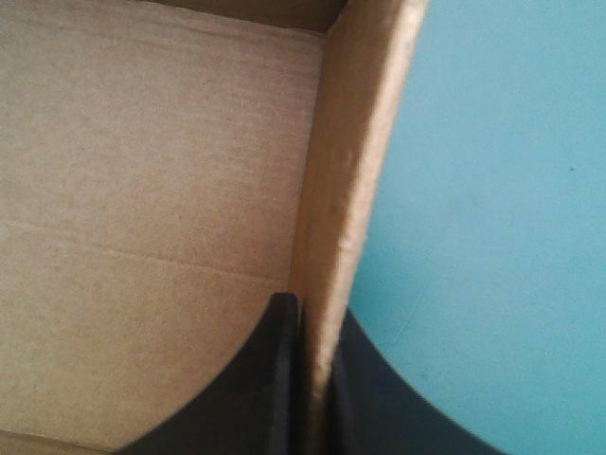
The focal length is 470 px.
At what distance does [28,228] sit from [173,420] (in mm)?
167

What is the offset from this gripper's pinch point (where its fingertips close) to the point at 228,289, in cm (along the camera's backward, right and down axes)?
(-7.7, -3.3, 0.4)

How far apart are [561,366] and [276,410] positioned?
0.655 ft

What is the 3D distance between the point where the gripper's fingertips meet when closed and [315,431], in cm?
3.2

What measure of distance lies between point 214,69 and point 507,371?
0.622 feet

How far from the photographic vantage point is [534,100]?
22.4 cm

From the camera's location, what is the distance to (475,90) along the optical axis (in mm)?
226

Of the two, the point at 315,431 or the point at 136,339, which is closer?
the point at 315,431

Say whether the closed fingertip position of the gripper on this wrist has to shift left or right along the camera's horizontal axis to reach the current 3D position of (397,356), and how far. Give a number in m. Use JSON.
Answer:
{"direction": "right", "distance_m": 0.044}

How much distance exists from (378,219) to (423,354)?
0.223ft

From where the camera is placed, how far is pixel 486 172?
0.738ft

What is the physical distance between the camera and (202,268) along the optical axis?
0.199 m

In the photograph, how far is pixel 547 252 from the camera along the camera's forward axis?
222 mm

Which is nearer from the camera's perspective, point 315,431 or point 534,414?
point 315,431

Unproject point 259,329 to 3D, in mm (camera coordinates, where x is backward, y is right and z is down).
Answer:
(-98, -9, 26)

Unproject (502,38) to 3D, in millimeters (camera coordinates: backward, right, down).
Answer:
(-226, 96, -80)

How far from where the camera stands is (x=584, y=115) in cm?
22.2

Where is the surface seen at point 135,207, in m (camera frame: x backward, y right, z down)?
(-0.197, -0.070, 0.001)

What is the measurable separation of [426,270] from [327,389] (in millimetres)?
148

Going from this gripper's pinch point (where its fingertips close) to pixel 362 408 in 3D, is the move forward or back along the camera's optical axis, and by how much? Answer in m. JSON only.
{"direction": "back", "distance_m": 0.051}

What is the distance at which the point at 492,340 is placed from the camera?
0.222 m

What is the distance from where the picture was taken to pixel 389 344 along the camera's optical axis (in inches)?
8.89

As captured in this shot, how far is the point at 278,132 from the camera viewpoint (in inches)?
7.63

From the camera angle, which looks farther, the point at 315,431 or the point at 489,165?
the point at 489,165

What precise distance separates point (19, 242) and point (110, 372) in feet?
0.222
